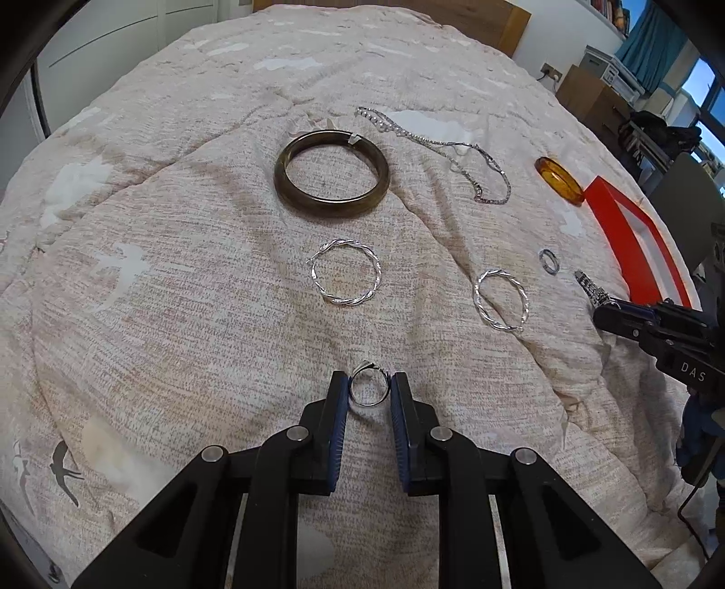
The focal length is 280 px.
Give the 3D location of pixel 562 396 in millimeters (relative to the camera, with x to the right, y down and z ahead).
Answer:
(118, 53, 135)

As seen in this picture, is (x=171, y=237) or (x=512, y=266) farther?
(x=512, y=266)

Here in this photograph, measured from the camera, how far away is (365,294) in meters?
0.140

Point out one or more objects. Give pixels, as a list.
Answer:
- small silver ring (368, 388)
- dark green bangle (331, 179)
- silver chain (453, 150)

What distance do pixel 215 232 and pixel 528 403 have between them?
19.5 centimetres

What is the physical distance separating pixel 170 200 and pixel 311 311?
0.396ft

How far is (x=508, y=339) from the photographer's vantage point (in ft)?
0.469

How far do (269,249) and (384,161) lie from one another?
0.330 ft

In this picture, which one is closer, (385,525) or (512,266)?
(385,525)

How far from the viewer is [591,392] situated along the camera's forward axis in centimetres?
13.9

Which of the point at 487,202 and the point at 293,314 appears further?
the point at 487,202

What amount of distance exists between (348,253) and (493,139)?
0.782 ft

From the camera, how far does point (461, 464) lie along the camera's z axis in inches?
2.52

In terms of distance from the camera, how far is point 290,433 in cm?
7.5

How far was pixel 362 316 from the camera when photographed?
0.136 m

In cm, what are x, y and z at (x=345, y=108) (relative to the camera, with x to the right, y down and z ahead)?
(-2.2, -18.6, 21.2)

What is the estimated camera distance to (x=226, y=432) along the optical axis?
96 mm

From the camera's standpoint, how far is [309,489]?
62 millimetres
